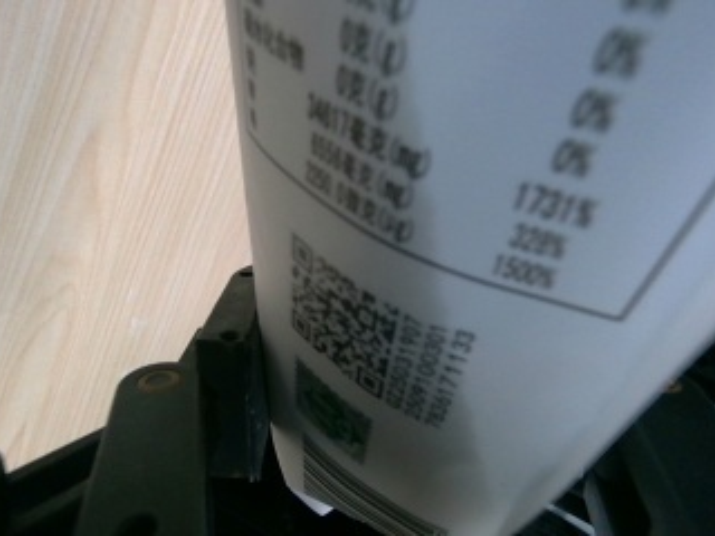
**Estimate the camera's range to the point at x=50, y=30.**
The range from the camera to the point at x=50, y=30 is 15.7 centimetres.

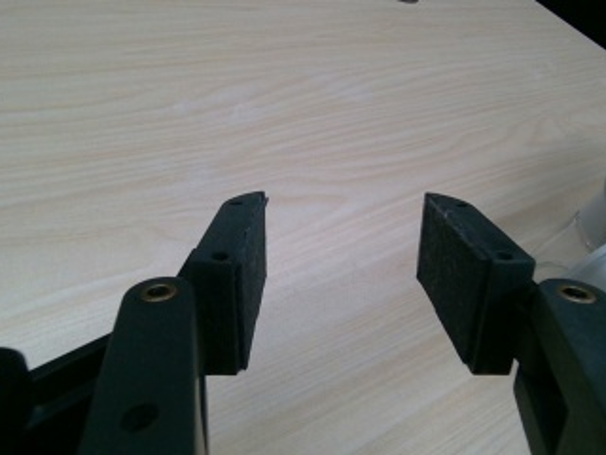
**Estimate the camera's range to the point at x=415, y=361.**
The range from the camera to the point at x=415, y=361 is 21.3 centimetres.

